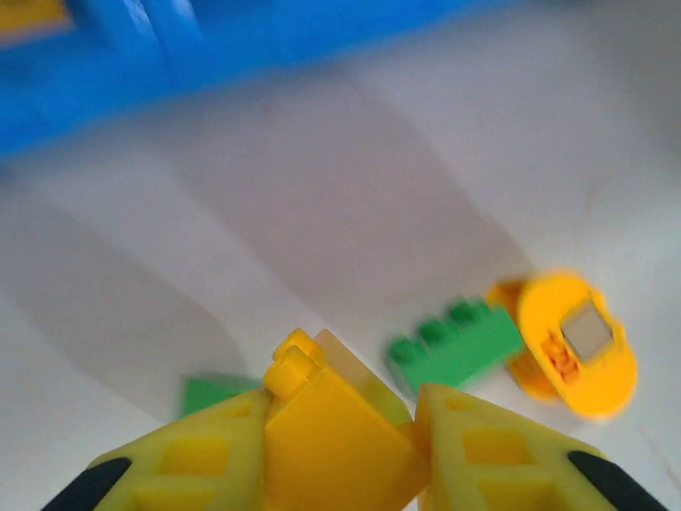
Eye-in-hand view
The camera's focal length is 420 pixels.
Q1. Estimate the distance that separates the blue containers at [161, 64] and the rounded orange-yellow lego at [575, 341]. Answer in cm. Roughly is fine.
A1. Approx. 19 cm

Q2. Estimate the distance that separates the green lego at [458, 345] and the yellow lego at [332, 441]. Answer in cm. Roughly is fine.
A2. Approx. 10 cm

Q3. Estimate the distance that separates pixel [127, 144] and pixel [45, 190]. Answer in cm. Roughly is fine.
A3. Approx. 4 cm

